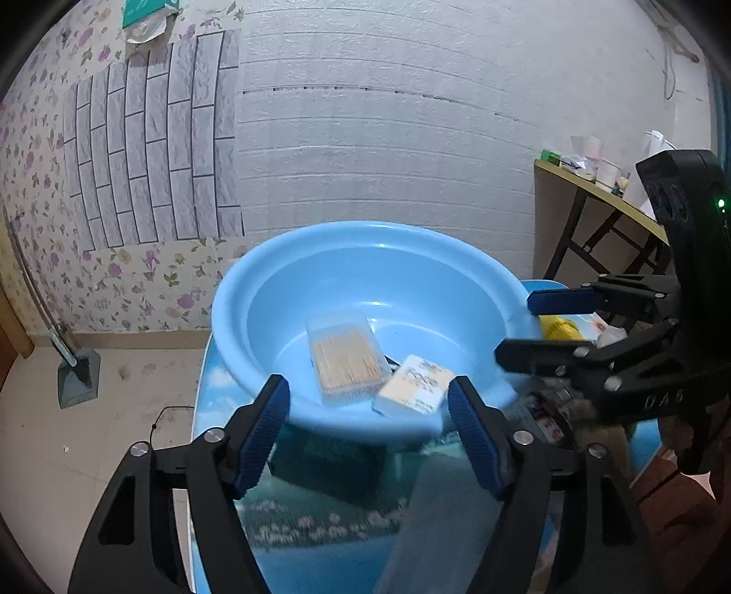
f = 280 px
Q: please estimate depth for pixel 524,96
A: 561 millimetres
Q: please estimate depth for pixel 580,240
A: 769 millimetres
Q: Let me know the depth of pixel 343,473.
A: 177 millimetres
